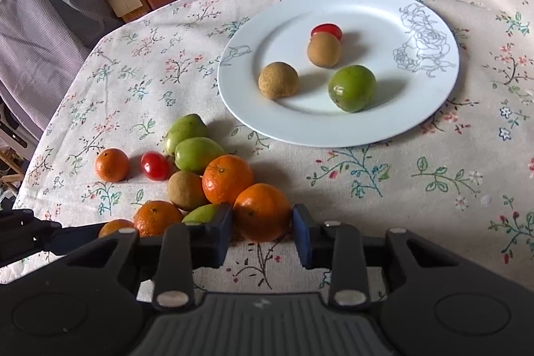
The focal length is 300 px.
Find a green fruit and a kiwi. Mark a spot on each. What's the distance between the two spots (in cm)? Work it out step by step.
Green fruit: pixel (351, 86), depth ≈ 18.5 cm
Kiwi: pixel (277, 79), depth ≈ 21.2 cm
Offset across the image ≈ 4.7 cm
Depth offset = 21.2 − 18.5 = 2.7 cm
Distance = √(offset across the image² + depth offset²) = √(4.7² + 2.7²) = 5.4 cm
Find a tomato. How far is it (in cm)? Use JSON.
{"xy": [155, 166], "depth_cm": 21.6}
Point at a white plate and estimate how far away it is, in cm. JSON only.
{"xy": [394, 35], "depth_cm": 23.6}
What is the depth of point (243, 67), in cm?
25.7
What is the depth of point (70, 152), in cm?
29.1
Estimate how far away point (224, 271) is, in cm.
16.4
